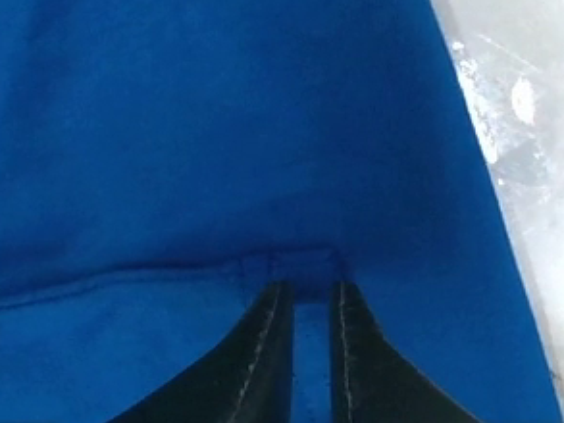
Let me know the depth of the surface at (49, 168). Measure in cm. Around 15.1cm.
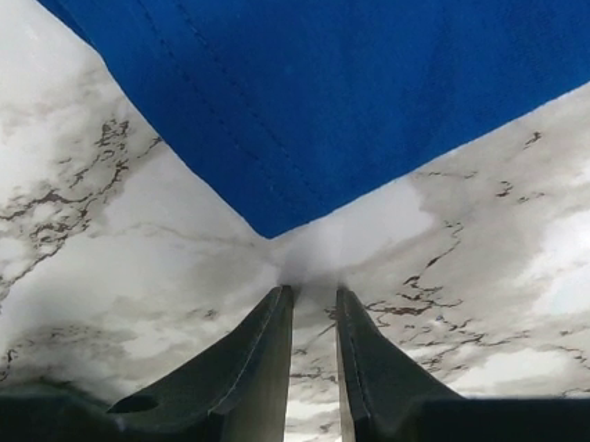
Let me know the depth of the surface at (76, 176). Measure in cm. Around 13.7cm.
